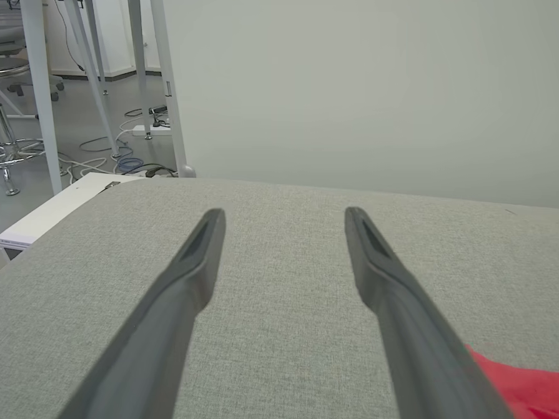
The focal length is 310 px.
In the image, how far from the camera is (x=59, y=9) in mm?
2319

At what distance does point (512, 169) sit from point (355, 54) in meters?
0.403

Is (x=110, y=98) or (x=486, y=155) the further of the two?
(x=110, y=98)

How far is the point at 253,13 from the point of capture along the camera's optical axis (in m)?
0.555

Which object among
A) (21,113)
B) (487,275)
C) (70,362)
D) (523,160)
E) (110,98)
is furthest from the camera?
(110,98)

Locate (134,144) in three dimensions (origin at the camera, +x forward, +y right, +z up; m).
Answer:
(1.562, -0.760, 0.344)

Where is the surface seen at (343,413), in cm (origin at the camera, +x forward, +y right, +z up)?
(21.3, 4.4, -14.0)

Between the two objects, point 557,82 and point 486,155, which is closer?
point 557,82

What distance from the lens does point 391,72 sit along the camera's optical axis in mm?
566

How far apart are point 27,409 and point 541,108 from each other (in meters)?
0.817

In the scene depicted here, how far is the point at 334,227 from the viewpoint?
0.379 m

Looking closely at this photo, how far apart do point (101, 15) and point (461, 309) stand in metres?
3.315

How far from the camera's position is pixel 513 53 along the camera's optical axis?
1.671ft

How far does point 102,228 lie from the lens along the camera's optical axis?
1.260 ft

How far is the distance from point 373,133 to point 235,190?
0.343 metres

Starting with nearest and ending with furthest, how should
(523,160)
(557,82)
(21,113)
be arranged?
1. (557,82)
2. (523,160)
3. (21,113)

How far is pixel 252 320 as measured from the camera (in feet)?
0.880

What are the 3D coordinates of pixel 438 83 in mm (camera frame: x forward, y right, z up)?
(561, 298, 238)

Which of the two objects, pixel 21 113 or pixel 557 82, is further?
pixel 21 113

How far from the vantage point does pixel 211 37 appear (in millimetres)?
593

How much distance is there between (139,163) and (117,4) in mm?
2168

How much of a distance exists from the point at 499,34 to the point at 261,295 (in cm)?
58.4

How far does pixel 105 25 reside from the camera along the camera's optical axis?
2.552 metres
